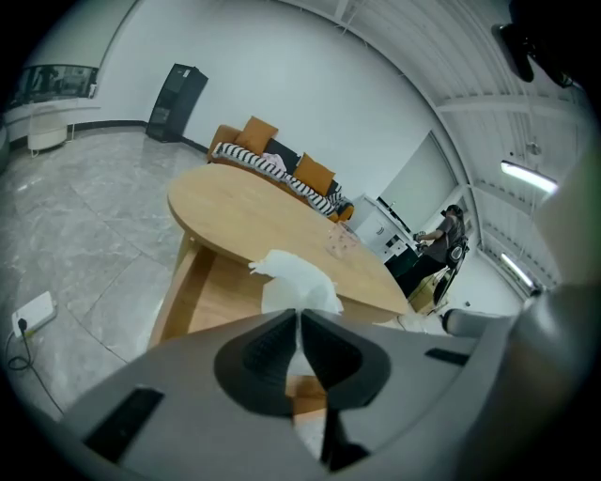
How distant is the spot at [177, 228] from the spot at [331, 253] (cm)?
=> 80.0cm
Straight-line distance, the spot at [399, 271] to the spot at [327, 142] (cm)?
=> 263.2cm
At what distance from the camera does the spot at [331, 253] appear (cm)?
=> 41.7cm
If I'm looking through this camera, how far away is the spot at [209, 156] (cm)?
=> 117.0cm
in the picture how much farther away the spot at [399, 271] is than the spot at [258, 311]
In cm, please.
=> 214.6cm
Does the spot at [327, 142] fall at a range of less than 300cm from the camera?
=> yes
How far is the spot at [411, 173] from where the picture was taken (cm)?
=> 200.0cm
